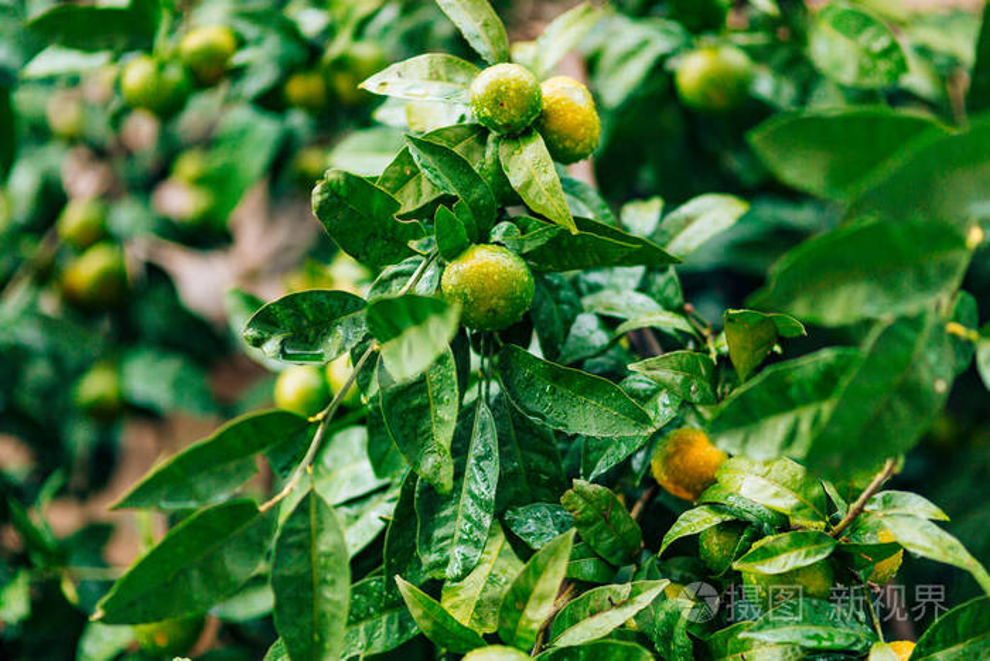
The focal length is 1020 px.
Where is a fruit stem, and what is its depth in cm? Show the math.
Pixel: (337, 405)
Edge pixels: (266, 510), (433, 252)
Size in the image = √((433 − 266)² + (510 − 252)²) = 307 px
Real size ≈ 13.7 cm
Distance from the camera = focal length × real size / size in the image = 1020 × 13.7 / 307 = 45.5 cm
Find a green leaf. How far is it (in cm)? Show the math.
Pixel: (867, 271)
Edge pixels: (751, 296), (969, 251)
Size in the image = √((969 − 751)² + (296 − 251)²) = 223 px
Real size ≈ 7.6 cm
Distance from the camera = focal length × real size / size in the image = 1020 × 7.6 / 223 = 34.8 cm
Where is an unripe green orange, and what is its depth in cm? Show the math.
Pixel: (488, 286)
Edge pixels: (446, 268), (529, 305)
Size in the image = √((529 − 446)² + (305 − 268)²) = 91 px
Real size ≈ 4.0 cm
Distance from the camera = focal length × real size / size in the image = 1020 × 4.0 / 91 = 44.8 cm
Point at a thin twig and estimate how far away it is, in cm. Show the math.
Pixel: (864, 497)
Edge pixels: (833, 537), (895, 459)
Size in the image = √((895 − 833)² + (537 − 459)²) = 100 px
Real size ≈ 4.1 cm
Distance from the camera = focal length × real size / size in the image = 1020 × 4.1 / 100 = 41.8 cm
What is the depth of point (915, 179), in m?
0.34
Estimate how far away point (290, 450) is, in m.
0.46
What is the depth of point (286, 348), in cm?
44.1
